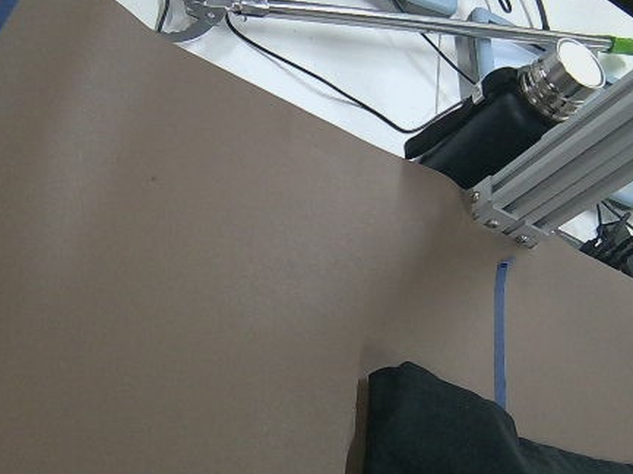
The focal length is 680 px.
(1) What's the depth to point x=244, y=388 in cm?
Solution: 38.8 cm
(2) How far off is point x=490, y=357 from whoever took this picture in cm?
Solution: 49.8 cm
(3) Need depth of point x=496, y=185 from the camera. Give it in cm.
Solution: 54.0 cm
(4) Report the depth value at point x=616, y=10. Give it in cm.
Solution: 115.6 cm
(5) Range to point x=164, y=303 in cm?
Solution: 38.8 cm
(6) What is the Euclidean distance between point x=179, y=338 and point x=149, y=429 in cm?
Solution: 5.5 cm
